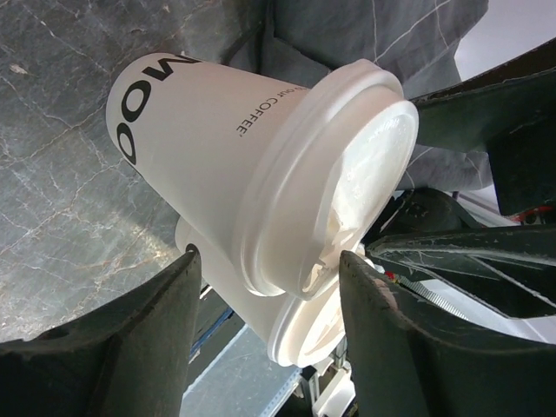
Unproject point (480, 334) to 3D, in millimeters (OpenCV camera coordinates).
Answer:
(37, 23, 69)

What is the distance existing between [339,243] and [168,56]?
11.8 centimetres

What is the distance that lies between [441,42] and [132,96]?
26.4 cm

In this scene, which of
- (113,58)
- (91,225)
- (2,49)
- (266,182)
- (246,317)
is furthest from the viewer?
(246,317)

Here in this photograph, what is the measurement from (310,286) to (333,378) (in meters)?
0.88

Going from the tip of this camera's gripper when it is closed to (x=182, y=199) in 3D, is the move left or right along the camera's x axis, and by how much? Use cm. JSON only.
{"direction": "left", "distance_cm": 3.2}

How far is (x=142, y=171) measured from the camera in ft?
0.54

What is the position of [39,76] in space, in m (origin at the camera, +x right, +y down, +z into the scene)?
(-0.098, -0.054, 0.151)

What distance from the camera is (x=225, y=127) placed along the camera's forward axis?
0.412 ft

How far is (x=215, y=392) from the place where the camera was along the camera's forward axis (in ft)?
1.51

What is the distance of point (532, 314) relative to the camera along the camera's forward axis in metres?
0.17

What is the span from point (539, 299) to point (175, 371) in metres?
0.16

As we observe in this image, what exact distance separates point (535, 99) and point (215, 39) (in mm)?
162

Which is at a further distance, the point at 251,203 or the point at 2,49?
the point at 2,49

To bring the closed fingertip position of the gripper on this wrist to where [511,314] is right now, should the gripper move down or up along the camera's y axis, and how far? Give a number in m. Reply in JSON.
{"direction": "down", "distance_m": 0.029}

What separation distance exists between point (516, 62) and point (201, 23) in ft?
0.50

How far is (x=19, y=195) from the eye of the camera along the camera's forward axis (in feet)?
0.55

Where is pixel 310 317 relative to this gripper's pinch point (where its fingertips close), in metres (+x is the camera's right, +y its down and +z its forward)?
(0.021, 0.039, 0.051)

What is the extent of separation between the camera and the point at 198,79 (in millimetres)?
148

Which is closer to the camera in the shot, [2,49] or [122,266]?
[2,49]

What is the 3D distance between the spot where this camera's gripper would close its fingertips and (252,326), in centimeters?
9.4

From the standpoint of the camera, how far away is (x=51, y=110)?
0.16 meters

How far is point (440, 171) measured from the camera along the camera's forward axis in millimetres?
398

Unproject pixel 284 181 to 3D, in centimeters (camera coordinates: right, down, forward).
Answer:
(0.2, -0.8, 10.8)

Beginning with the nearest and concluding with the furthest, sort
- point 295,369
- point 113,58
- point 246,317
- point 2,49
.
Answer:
point 2,49
point 113,58
point 246,317
point 295,369

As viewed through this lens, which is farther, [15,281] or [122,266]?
[122,266]

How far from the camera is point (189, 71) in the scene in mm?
155
